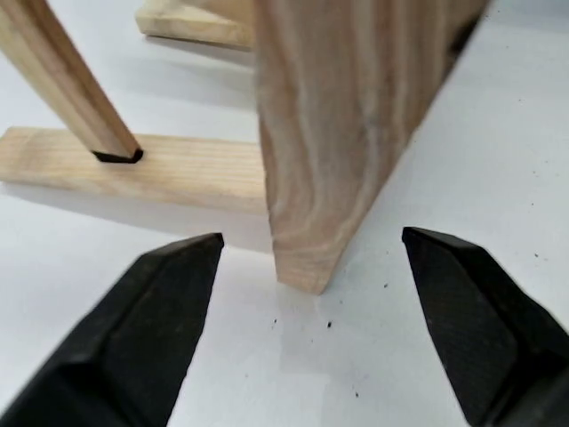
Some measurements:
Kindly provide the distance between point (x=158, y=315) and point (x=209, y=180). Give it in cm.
9.1
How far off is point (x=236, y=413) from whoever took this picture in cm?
11.7
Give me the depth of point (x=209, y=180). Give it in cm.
14.0
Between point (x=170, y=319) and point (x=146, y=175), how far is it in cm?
10.8
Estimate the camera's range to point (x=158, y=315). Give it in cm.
6.2
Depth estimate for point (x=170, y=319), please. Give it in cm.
6.7
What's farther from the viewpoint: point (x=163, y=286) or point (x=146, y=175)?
point (x=146, y=175)
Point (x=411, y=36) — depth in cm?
4.6
